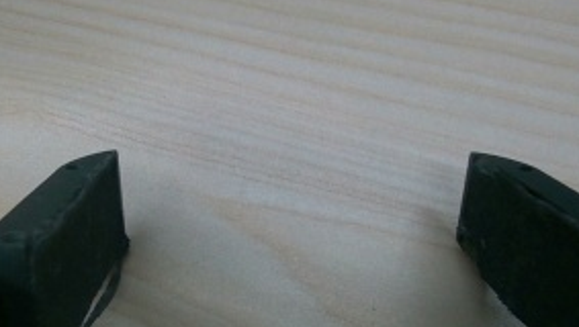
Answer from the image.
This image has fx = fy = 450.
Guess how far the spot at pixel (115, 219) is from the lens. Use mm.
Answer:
82 mm.
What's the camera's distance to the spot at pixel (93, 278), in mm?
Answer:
74 mm.
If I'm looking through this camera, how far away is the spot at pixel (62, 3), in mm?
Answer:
133 mm.
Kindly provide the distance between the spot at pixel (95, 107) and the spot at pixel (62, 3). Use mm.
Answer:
44 mm.
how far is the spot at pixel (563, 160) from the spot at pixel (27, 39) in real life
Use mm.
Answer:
153 mm.
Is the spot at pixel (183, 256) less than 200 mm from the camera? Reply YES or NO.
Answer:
YES.
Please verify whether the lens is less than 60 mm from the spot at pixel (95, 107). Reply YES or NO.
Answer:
NO.
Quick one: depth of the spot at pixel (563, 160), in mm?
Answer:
119 mm.
